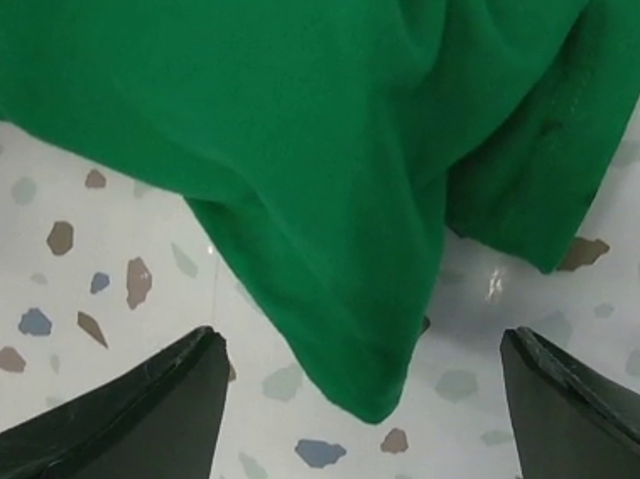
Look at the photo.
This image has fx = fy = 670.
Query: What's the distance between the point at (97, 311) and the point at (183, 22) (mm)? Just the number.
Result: 141
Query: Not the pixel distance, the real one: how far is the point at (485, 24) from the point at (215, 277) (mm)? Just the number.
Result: 136
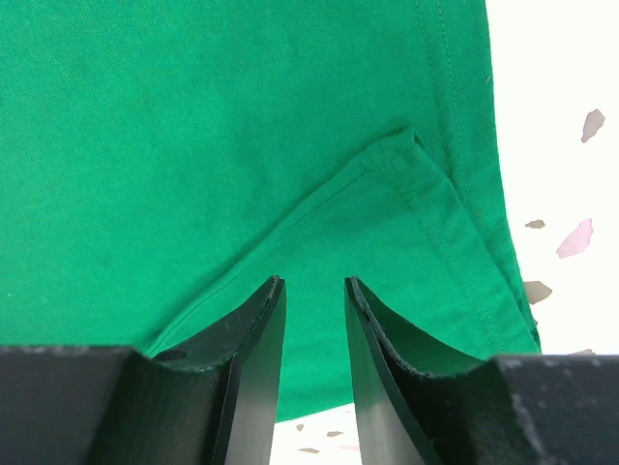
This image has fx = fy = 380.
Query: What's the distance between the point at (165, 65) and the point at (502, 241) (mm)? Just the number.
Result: 161
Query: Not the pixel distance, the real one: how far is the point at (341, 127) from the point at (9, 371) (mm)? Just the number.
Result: 137
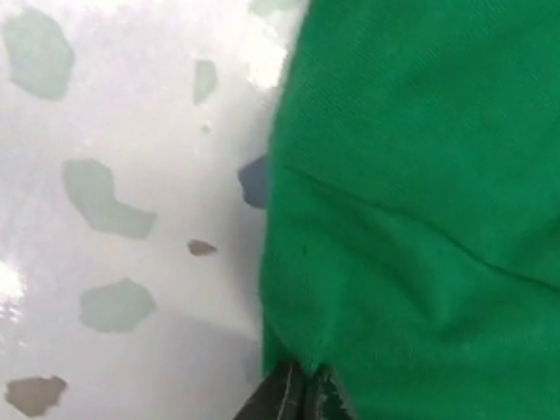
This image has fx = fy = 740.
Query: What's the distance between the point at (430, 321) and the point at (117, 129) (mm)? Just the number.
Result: 74
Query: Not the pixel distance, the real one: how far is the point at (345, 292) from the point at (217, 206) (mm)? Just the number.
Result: 32
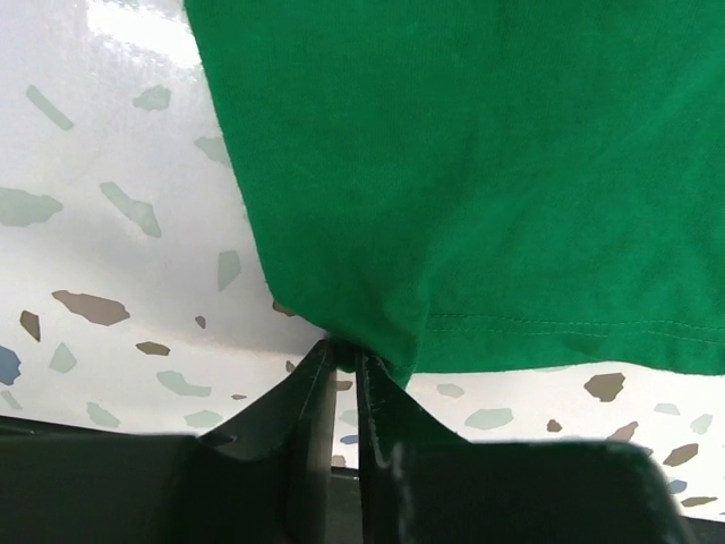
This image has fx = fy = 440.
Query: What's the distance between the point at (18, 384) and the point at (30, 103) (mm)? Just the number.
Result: 104
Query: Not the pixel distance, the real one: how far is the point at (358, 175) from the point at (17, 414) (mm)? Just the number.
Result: 156
